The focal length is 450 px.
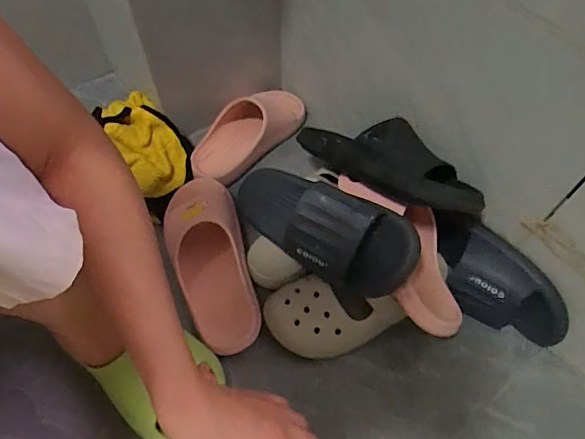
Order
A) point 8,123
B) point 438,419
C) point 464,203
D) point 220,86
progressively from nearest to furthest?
point 8,123 → point 464,203 → point 438,419 → point 220,86

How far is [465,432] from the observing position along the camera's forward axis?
52.1cm

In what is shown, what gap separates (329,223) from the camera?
49.7cm

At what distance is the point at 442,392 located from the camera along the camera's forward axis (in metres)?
0.55

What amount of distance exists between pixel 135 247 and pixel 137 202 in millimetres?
37

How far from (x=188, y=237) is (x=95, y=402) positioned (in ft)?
0.73

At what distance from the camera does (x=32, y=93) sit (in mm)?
291

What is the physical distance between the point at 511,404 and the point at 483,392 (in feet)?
0.11

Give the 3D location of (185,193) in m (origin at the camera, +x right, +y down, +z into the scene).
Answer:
(-0.152, -0.037, 0.637)

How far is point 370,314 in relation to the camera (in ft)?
1.78

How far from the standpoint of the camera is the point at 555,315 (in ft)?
1.66

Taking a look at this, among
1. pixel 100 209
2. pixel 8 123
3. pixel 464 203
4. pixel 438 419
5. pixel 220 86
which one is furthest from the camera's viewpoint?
pixel 220 86

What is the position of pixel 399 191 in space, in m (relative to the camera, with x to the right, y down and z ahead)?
(0.121, -0.031, 0.501)

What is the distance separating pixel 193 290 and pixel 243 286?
74mm

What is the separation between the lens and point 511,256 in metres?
0.52

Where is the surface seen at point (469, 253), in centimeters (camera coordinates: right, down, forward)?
(21.5, 4.1, 53.4)

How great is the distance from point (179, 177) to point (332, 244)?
0.31 metres

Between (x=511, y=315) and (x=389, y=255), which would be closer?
(x=389, y=255)

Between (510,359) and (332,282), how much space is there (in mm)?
257

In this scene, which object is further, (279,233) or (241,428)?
(279,233)

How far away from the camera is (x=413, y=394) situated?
0.54m

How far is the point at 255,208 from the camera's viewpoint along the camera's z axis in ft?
2.02
